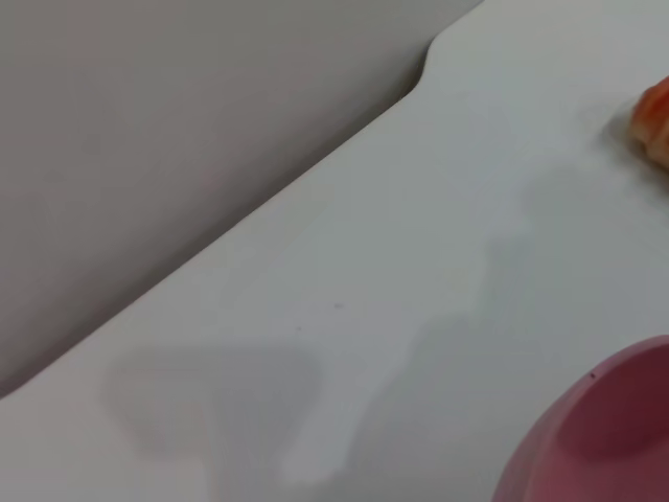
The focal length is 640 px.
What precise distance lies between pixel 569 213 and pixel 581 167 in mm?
37

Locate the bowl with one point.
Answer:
[606, 438]

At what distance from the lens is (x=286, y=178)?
16.46 inches

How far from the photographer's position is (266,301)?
0.343m

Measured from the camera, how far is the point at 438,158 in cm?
39.4

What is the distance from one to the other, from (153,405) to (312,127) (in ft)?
0.636

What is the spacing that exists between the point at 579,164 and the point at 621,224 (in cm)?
4.6

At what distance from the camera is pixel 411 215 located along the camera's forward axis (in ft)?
1.218

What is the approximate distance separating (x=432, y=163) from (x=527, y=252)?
8.0 centimetres

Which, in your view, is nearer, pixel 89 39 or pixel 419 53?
pixel 89 39

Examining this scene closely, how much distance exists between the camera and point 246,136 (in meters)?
0.360

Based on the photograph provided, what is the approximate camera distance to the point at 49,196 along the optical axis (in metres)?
0.284

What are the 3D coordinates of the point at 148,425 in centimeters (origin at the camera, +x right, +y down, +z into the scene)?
(-8.6, 8.2, 30.8)

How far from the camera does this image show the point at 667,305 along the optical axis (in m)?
0.340

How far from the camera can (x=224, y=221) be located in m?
0.395

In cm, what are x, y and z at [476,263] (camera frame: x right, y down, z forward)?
(8.3, 0.5, 35.4)
